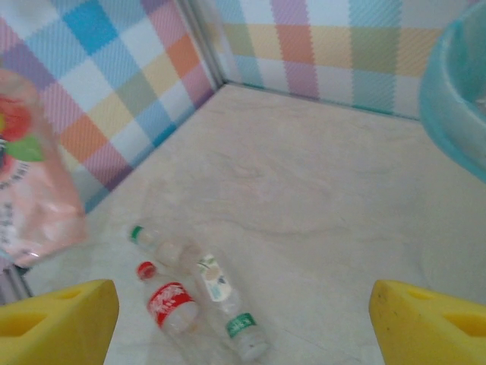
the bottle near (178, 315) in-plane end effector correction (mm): 90 left; 283 down
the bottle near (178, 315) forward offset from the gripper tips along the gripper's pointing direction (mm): 228
